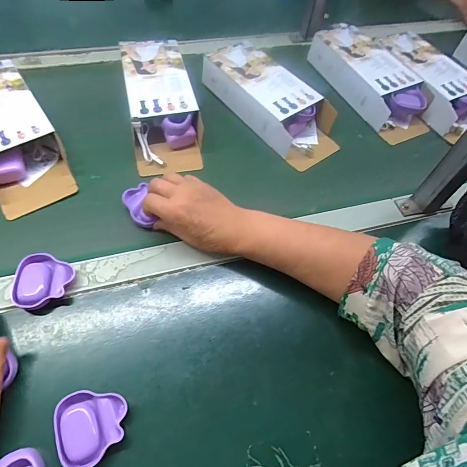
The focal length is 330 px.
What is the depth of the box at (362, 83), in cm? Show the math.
Endpoints: (322, 29), (426, 133)
Physical span ≈ 25.2 cm
Apparent span = √((426 - 322)² + (133 - 29)²) = 147 px
Depth = focal length × physical span / apparent span = 330 × 25.2 / 147 = 56.6 cm
